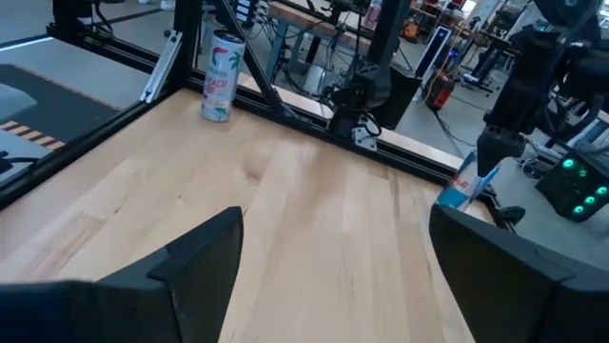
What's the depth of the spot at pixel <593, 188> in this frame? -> 2723 millimeters
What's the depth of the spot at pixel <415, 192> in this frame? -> 621 millimeters
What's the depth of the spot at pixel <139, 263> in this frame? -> 68 millimeters
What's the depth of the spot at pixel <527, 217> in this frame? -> 2622 millimeters
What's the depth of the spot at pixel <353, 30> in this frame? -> 1712 millimeters
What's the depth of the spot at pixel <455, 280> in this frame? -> 91 millimeters
